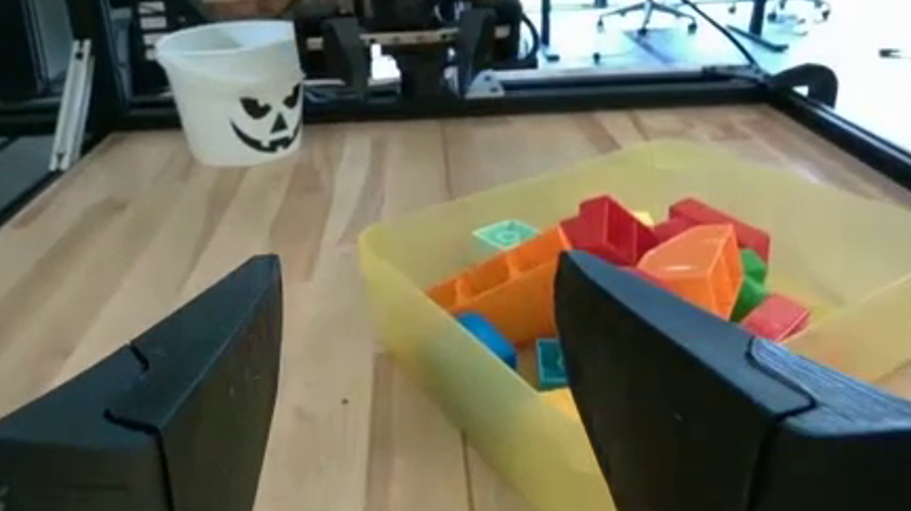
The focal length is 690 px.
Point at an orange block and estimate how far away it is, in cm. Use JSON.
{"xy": [691, 263], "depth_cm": 32.7}
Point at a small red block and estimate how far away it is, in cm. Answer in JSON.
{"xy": [606, 232], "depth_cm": 38.8}
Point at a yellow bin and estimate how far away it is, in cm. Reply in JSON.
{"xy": [867, 259], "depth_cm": 37.8}
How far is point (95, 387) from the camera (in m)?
0.065
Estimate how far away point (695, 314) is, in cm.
8.1
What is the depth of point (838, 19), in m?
4.264
